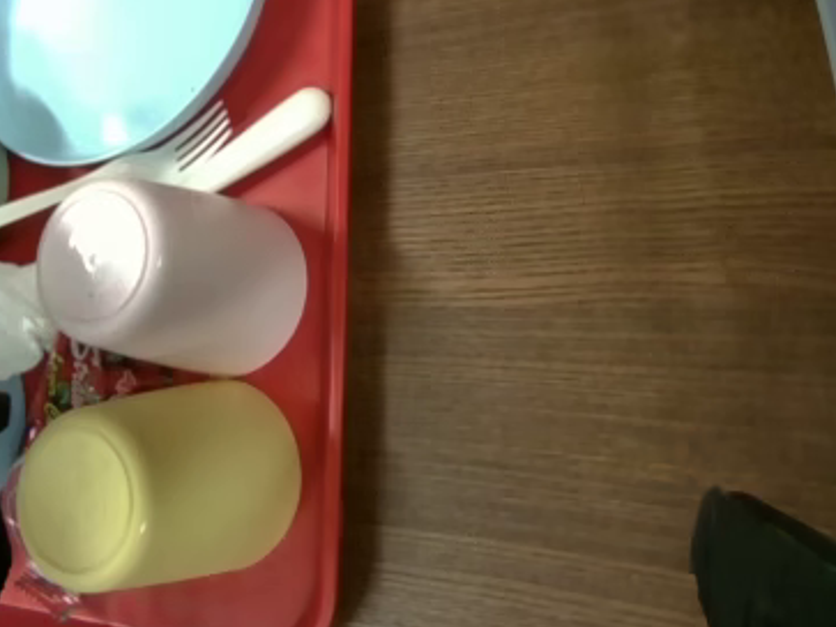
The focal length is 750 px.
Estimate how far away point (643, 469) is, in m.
0.25
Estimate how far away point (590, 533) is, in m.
0.25
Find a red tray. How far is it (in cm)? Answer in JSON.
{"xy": [247, 616], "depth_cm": 29.4}
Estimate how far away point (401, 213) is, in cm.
29.8
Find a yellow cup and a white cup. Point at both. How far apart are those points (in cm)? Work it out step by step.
Yellow cup: at (160, 473), depth ~ 23.0 cm
White cup: at (169, 261), depth ~ 23.7 cm
Gap across the image ~ 6.5 cm
Depth gap = 23.7 - 23.0 = 0.7 cm
Straight-line distance = sqrt(gap across the image**2 + depth gap**2) = sqrt(6.5**2 + 0.7**2) = 6.5 cm
